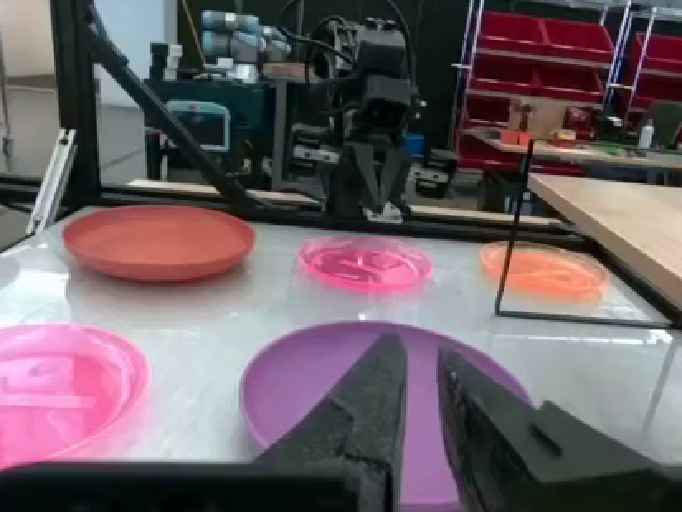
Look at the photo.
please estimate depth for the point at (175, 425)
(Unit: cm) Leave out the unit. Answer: 34.0
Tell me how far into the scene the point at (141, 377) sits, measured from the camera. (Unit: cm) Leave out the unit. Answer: 36.7
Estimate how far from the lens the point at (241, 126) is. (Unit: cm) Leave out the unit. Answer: 265.4
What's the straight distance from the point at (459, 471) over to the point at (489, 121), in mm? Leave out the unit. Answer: 4202
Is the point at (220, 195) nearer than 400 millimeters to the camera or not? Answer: No.
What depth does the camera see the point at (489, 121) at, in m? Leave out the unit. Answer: 4.000
